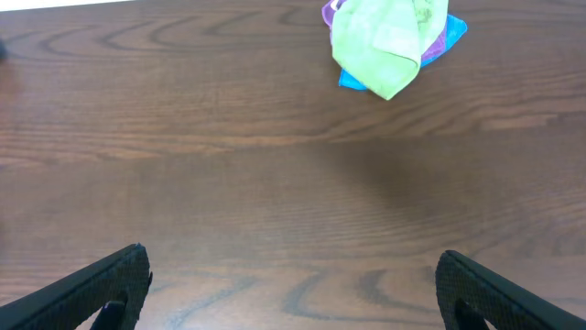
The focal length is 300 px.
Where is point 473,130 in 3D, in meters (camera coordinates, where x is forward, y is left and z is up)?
(0.431, -0.268, 0.048)

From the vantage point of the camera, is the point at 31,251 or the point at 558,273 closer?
the point at 558,273

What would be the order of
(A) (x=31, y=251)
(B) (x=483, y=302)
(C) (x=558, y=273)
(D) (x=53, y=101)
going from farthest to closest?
(D) (x=53, y=101)
(A) (x=31, y=251)
(C) (x=558, y=273)
(B) (x=483, y=302)

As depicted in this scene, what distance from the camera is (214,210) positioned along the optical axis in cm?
40.2

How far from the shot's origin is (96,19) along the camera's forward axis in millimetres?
561

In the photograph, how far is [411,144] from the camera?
1.400ft

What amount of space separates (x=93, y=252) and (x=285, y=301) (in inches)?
10.17

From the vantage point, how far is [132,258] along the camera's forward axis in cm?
8.6

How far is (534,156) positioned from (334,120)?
282 millimetres

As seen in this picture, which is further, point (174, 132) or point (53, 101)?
point (53, 101)

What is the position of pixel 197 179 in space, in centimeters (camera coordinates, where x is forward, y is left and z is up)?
(42.1, 13.2, -2.2)

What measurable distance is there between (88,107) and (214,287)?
0.358 m

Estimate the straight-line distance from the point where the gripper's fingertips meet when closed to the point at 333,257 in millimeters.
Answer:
293

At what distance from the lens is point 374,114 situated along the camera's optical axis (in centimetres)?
44.9

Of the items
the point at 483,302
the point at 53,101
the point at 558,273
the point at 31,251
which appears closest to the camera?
the point at 483,302

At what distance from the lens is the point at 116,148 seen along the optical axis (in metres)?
0.446

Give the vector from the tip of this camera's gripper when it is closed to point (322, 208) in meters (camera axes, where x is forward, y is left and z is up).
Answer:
(0.301, -0.043, -0.025)

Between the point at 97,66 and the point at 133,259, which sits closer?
the point at 133,259

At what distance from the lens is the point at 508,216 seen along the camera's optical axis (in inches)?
14.96

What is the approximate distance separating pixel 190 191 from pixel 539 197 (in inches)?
18.44

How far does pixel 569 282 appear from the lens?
347mm

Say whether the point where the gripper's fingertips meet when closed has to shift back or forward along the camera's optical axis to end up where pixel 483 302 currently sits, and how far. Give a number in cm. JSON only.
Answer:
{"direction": "back", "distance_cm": 2.2}

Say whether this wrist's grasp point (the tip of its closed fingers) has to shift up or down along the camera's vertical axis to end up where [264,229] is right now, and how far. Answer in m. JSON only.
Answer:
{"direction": "down", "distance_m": 0.051}

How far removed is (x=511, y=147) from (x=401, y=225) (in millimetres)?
202

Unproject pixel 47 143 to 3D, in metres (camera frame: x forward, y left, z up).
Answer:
(0.457, 0.378, 0.031)

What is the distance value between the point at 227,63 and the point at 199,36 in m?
0.087

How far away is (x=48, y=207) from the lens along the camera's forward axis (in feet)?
1.360
